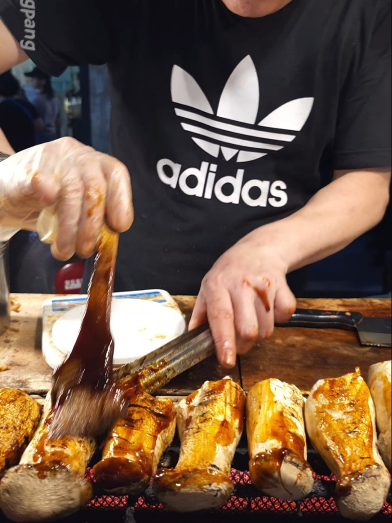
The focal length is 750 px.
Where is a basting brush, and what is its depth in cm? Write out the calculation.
Pixel: (90, 359)
Edges: (79, 434), (110, 230)
Span in the image = sqrt((110 - 79)^2 + (434 - 230)^2) = 206 px
Real span: about 22.9 cm
Distance from the camera = focal length * real span / span in the image = 750 * 22.9 / 206 = 83.4 cm
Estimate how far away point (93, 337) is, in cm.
83.7
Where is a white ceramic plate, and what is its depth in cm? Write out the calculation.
Pixel: (126, 328)
Edges: (51, 332), (184, 325)
Span in the image = sqrt((184 - 51)^2 + (332 - 325)^2) = 133 px
Real span: about 19.1 cm
Distance from the camera = focal length * real span / span in the image = 750 * 19.1 / 133 = 107.7 cm
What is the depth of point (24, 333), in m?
1.104
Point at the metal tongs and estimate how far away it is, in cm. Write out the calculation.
Pixel: (169, 359)
Edges: (115, 380), (211, 338)
Span in the image = sqrt((211 - 115)^2 + (380 - 338)^2) = 105 px
Real span: about 13.7 cm
Distance from the camera = focal length * real span / span in the image = 750 * 13.7 / 105 = 97.9 cm
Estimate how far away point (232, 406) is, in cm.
90.9
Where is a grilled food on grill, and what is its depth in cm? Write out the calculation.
Pixel: (204, 448)
Edges: (183, 511), (227, 377)
Span in the image = sqrt((227 - 183)^2 + (511 - 377)^2) = 141 px
Real span: about 15.8 cm
Distance from the camera = focal length * real span / span in the image = 750 * 15.8 / 141 = 84.0 cm
